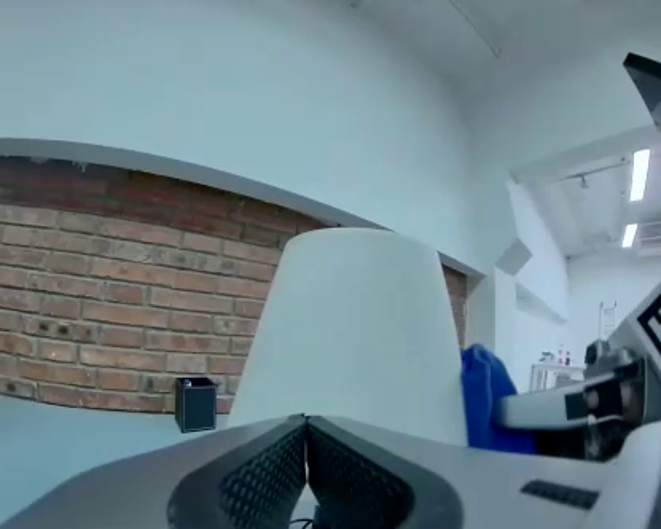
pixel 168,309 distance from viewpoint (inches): 22.2
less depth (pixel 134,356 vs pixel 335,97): pixel 134,356
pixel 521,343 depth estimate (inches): 58.7
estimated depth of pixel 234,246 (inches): 27.9
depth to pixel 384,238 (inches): 6.3
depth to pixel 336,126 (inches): 34.1
